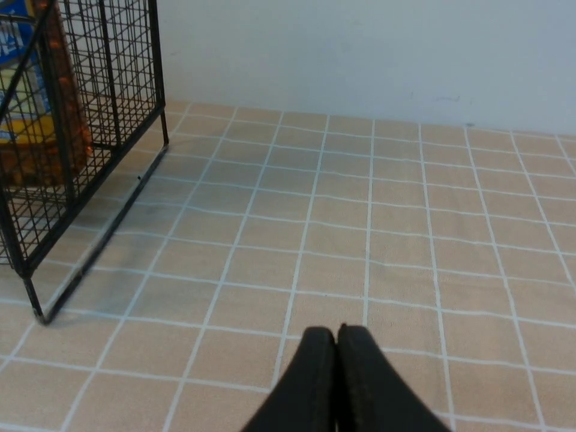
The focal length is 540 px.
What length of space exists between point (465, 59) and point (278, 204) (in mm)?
248

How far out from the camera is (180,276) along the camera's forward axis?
368mm

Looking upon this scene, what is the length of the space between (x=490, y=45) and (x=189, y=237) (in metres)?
0.342

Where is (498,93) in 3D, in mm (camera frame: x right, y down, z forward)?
(214, -125, 546)

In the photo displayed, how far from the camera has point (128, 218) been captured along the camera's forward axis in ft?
1.375

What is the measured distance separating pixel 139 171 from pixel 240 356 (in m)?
0.223

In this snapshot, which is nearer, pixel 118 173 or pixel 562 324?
pixel 562 324

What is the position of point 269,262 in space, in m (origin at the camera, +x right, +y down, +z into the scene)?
(-0.013, 0.033, 0.381)

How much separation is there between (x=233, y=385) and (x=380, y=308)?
0.108 meters

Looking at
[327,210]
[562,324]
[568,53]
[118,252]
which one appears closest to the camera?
[562,324]

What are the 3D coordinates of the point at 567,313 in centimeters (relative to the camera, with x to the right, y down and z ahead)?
(18.3, 6.4, 34.8)

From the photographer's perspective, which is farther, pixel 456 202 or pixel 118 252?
pixel 456 202

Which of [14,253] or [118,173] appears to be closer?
[14,253]

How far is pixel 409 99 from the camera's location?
0.562 m

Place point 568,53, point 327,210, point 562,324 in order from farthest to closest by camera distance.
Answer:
point 568,53 → point 327,210 → point 562,324

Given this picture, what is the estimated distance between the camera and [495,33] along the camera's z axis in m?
0.510

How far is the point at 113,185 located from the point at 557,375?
0.352 m

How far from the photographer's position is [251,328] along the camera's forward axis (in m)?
0.331

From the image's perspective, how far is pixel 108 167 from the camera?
1.296ft

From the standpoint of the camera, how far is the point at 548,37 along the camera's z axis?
50.6 centimetres

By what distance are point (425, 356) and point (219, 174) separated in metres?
0.243

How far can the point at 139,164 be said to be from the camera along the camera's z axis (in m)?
0.483

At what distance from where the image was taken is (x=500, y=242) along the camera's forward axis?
408 millimetres
